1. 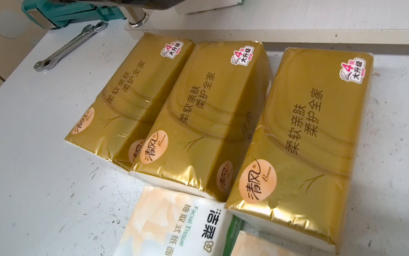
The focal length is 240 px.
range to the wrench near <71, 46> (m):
0.56
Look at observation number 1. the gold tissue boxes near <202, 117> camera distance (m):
0.23
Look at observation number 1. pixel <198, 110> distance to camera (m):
0.23
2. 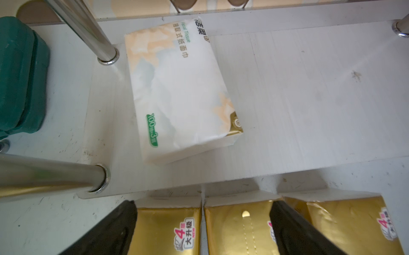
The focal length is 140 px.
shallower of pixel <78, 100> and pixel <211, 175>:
pixel <211, 175>
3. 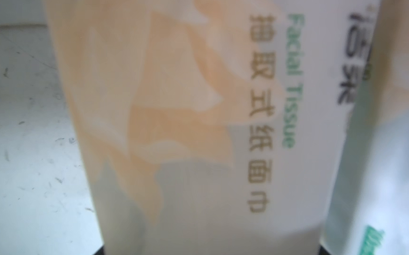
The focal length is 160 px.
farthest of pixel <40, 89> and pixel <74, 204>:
pixel <74, 204>
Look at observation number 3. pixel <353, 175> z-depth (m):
0.07
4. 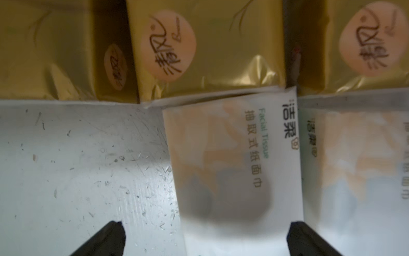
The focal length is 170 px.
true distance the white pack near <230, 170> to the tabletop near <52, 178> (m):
0.18
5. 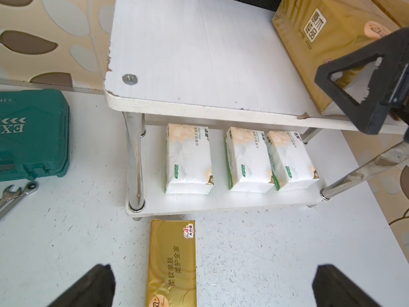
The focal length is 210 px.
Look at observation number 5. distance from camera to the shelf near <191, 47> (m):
0.22
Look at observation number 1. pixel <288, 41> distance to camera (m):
0.26
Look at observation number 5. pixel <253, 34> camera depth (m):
0.27
